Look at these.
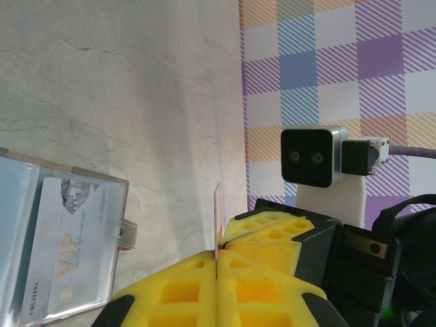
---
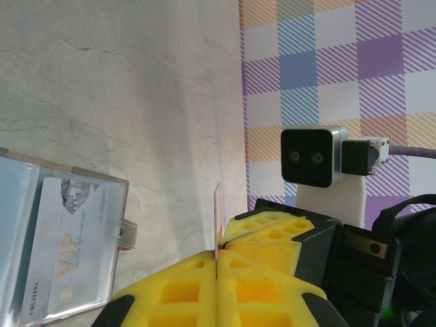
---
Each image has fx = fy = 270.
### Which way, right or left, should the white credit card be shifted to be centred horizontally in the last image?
Right

